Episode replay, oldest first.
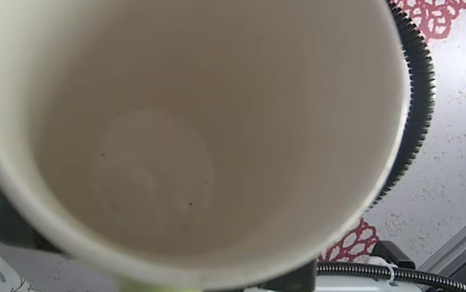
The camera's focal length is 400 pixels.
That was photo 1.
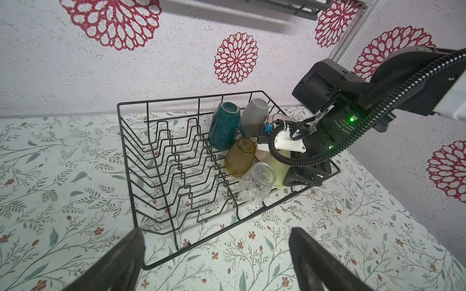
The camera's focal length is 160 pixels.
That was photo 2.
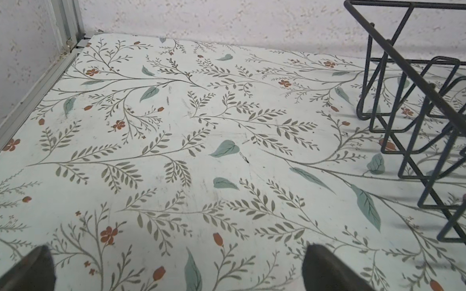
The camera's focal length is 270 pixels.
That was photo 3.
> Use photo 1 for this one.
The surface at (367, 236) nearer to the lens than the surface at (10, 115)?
nope
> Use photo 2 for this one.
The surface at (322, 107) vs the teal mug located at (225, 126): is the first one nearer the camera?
yep
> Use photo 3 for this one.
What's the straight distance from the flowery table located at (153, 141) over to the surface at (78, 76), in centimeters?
14 cm
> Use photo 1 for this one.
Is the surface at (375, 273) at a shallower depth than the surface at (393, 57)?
nope
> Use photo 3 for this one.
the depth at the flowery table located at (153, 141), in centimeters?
26 cm
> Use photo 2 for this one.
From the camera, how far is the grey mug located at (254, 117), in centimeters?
49 cm
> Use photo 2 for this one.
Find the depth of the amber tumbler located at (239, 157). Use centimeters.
40 cm
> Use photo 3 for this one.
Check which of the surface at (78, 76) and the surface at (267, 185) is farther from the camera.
the surface at (78, 76)
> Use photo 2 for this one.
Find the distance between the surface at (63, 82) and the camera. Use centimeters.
42 cm
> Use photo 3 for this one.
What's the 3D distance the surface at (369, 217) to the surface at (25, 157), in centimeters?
30 cm
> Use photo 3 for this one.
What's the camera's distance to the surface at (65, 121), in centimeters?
26 cm
